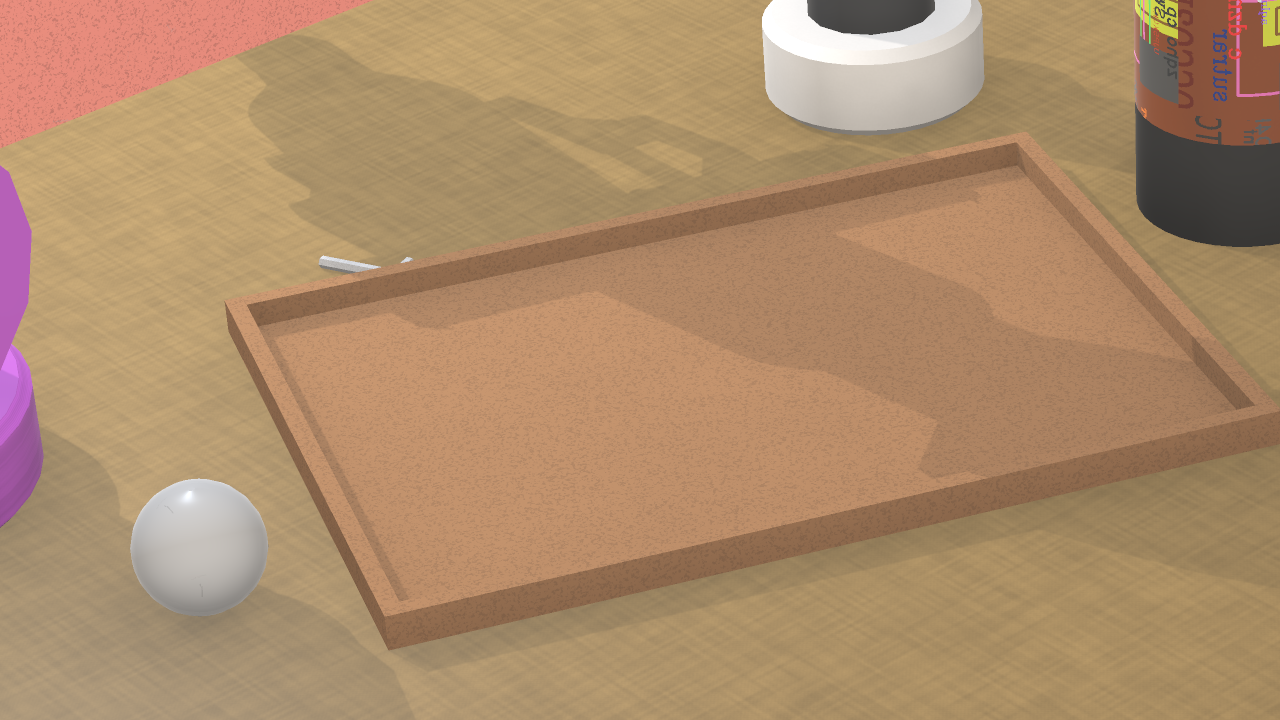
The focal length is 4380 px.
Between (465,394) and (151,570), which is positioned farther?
(465,394)

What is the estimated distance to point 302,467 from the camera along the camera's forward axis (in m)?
1.434

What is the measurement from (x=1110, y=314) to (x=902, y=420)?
0.097 m

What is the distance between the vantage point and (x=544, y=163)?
5.329 ft

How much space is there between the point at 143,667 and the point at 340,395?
0.163 metres

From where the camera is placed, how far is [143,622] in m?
1.371

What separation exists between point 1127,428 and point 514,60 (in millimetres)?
372

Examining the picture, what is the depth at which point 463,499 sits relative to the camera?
1.416 metres

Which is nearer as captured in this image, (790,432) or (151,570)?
(151,570)

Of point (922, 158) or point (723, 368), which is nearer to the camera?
point (723, 368)

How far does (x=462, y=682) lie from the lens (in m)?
1.329

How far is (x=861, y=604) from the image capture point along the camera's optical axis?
135.2cm

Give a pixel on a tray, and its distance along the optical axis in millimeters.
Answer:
(732,385), 1467 millimeters

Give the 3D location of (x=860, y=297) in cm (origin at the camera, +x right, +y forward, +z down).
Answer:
(7.6, 151.4, -2.2)

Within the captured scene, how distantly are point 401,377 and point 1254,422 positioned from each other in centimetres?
29.0

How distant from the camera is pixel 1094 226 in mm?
1527

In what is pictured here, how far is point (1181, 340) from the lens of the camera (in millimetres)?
1467

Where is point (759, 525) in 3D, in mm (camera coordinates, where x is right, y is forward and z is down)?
(37, 1372, 52)
